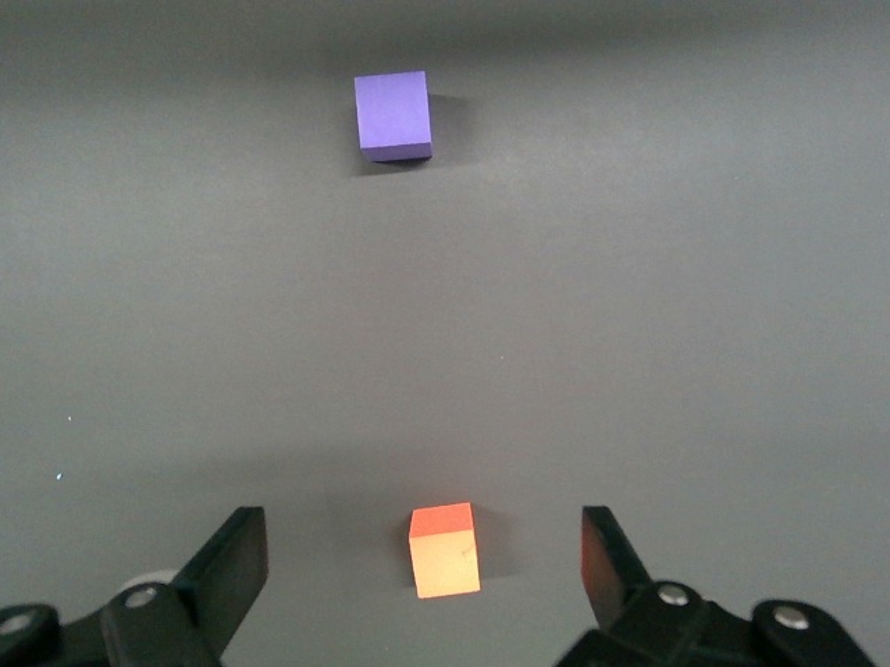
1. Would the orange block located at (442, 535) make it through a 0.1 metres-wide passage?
yep
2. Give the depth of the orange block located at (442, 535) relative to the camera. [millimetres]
509 millimetres
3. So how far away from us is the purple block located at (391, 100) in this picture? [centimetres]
45.2 centimetres
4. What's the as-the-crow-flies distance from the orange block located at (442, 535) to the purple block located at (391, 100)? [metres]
0.395 metres
